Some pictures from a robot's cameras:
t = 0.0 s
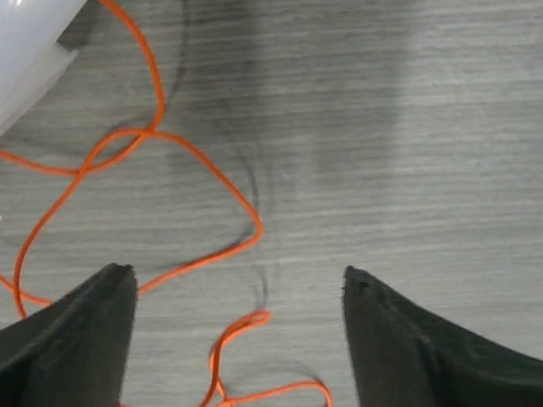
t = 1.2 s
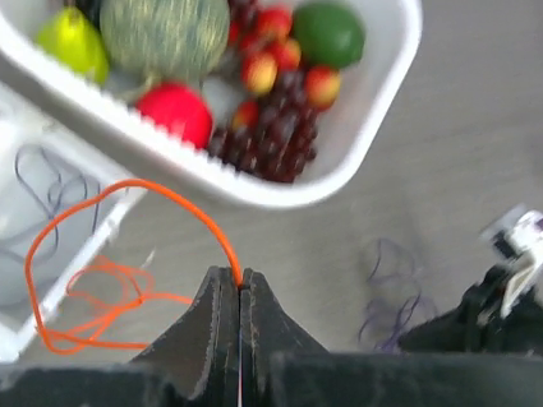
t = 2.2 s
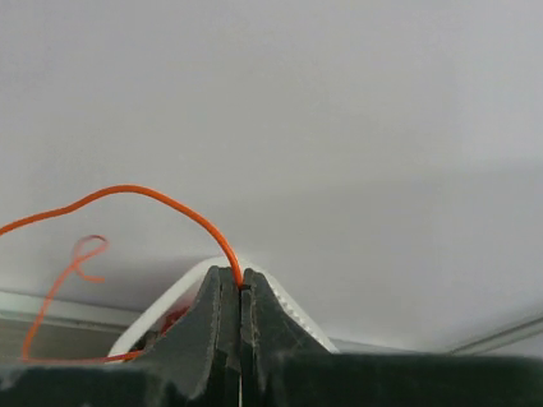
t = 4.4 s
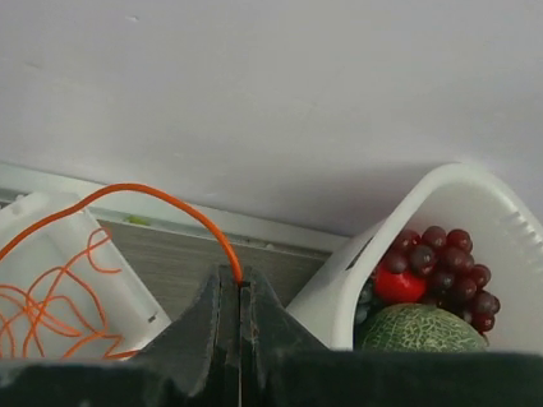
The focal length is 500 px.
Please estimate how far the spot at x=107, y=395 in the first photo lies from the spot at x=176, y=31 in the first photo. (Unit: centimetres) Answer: 10.3
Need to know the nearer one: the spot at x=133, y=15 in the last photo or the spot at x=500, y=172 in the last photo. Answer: spot at x=133, y=15 in the last photo
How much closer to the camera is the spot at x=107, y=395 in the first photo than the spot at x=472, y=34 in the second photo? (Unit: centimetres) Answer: 57.6
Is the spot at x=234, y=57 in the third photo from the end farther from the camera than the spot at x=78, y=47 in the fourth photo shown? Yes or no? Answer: yes
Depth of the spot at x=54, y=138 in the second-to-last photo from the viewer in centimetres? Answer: 38.0
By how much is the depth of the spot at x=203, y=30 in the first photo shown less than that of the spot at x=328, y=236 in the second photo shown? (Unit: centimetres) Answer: 41.1
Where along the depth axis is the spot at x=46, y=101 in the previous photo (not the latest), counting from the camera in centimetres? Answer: 35.0
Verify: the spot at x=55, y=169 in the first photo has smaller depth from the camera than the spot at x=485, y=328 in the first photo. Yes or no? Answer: yes
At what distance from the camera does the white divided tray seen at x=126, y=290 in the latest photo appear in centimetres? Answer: 33.5
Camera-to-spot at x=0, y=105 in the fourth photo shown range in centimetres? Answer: 32.3
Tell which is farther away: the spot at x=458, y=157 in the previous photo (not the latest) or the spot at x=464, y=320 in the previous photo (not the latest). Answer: spot at x=464, y=320 in the previous photo (not the latest)
